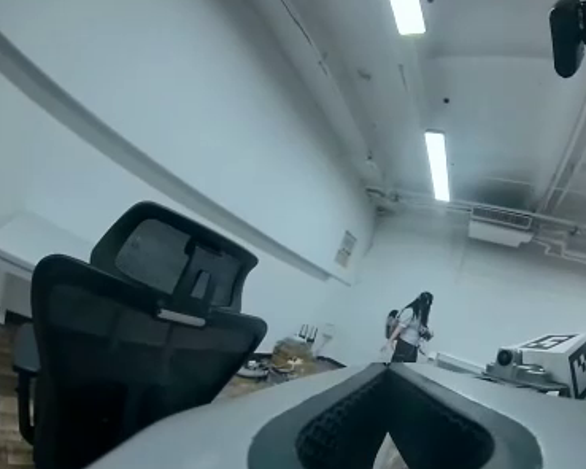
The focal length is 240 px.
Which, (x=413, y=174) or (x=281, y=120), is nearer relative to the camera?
(x=281, y=120)

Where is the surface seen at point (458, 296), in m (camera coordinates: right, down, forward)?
(2.325, 0.917, 2.814)

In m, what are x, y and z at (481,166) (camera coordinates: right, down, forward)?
(2.212, -0.893, 2.237)

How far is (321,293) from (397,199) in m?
1.798

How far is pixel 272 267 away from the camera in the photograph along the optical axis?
2800 millimetres

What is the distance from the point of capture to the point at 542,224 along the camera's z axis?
2.018 meters

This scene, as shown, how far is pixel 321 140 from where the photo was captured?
2.805m

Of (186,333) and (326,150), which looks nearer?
(186,333)

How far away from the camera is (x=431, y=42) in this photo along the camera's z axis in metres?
1.490

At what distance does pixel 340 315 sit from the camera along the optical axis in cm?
381.9

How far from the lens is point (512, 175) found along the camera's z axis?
2041 millimetres

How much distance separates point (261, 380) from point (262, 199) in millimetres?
1783

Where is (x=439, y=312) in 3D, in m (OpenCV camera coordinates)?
(2.047, 1.154, 2.898)

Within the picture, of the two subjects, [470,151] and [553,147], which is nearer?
[553,147]

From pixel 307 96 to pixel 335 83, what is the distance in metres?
0.433

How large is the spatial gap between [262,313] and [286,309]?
1.184 feet

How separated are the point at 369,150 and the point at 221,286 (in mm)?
2731

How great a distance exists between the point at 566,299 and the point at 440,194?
8.010ft

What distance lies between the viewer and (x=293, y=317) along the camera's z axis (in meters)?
3.162

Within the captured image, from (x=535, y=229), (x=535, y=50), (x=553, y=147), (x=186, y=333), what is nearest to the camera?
(x=186, y=333)

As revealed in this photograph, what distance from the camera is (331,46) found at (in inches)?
77.96

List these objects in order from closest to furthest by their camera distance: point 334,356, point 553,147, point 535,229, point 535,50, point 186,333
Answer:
1. point 186,333
2. point 535,50
3. point 553,147
4. point 535,229
5. point 334,356

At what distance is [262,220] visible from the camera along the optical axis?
2.492 meters
